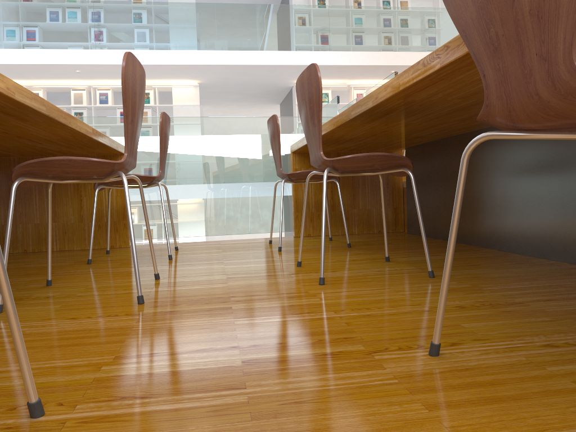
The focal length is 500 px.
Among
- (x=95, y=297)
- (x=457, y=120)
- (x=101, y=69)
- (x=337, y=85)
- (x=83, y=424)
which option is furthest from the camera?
(x=337, y=85)

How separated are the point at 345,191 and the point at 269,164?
541 mm

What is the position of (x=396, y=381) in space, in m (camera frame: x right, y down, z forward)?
(0.16, 0.24, 0.74)

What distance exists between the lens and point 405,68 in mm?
8380

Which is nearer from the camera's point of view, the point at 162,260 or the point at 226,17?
the point at 162,260

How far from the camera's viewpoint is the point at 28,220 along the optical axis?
9.50 feet

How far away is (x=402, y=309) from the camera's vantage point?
1182 millimetres

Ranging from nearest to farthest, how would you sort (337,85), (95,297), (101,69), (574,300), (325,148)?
(574,300), (95,297), (325,148), (101,69), (337,85)

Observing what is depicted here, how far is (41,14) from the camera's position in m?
7.42

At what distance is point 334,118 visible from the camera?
2.11m

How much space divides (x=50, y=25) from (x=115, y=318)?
764cm

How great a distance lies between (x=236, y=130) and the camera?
3.24 meters

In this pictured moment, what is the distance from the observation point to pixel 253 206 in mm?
3283

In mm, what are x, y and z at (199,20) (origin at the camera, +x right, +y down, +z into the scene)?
(-1379, -3043, 7765)

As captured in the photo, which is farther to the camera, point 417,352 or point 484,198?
point 484,198

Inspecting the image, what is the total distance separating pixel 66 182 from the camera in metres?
1.49

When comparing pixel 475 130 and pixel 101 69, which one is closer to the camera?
pixel 475 130

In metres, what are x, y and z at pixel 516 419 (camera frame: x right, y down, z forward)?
(0.28, 0.25, 0.60)

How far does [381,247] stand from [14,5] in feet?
24.2

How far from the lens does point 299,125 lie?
10.9 ft

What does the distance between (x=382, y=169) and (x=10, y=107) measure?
3.86ft

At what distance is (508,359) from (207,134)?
8.70 feet

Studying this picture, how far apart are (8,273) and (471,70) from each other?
6.21 feet
